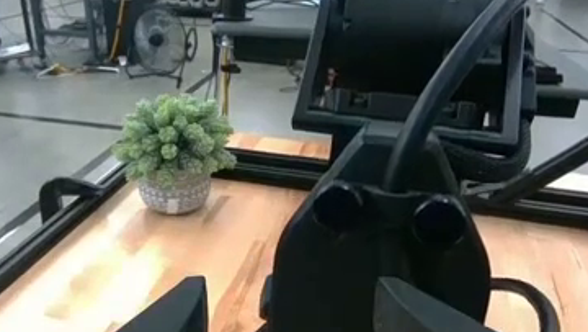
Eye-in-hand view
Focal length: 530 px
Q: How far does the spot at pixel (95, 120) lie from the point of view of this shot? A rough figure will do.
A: 333 centimeters
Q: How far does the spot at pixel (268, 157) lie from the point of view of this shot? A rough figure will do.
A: 80 centimeters
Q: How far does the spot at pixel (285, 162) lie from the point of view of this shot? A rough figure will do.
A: 79 centimeters
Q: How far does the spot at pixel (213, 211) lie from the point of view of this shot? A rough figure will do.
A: 68 centimeters
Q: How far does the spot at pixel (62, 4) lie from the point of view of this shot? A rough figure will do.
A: 417 centimeters
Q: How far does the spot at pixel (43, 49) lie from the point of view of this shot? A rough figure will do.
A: 406 centimeters
